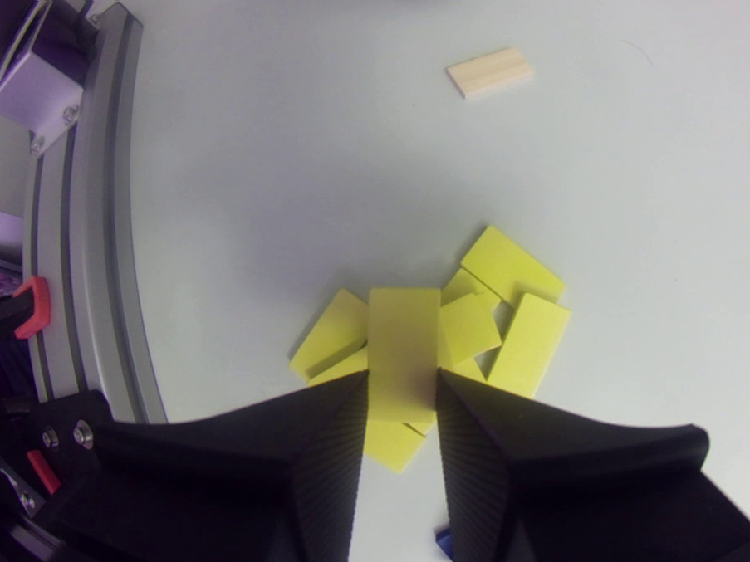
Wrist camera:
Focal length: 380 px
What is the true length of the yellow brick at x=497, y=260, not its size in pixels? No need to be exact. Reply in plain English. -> That's around 4 cm.
